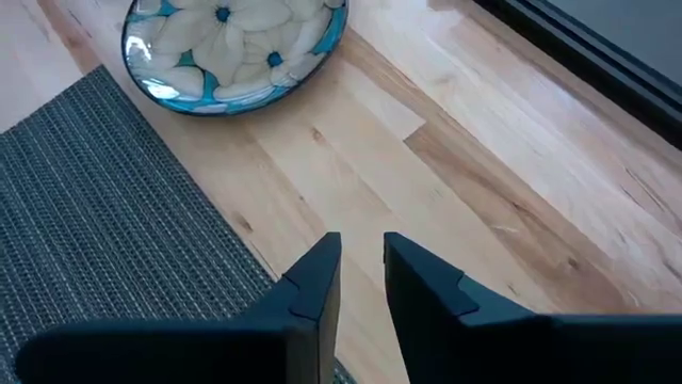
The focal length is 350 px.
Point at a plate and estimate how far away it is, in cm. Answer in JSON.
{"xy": [221, 54], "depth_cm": 32.4}
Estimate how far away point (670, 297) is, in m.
0.230
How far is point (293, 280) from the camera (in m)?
0.073
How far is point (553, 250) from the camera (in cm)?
24.7
